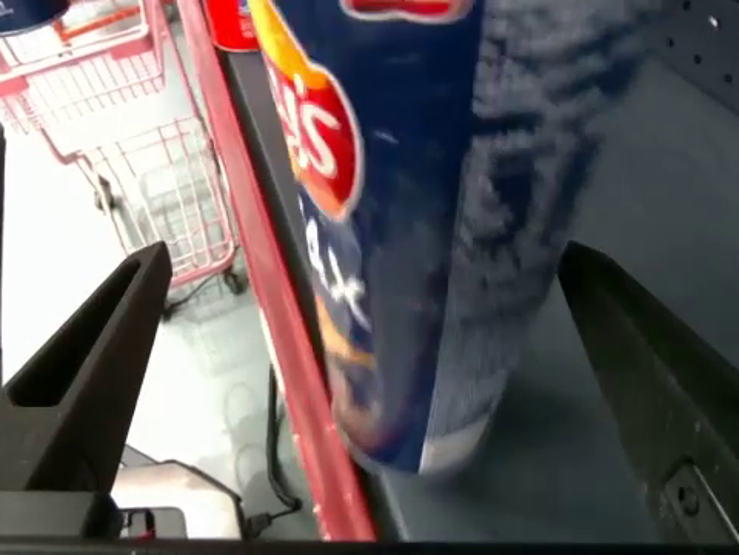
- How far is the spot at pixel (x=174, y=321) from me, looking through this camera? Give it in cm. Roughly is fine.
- 136 cm.
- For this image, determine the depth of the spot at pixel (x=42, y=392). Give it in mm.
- 77 mm.
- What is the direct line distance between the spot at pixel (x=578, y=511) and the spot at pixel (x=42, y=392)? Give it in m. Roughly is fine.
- 0.20 m.
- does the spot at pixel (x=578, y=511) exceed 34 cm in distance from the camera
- No.
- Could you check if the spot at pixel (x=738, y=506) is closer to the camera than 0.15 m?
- Yes.
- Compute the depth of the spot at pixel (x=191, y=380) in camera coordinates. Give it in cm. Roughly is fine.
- 126 cm.
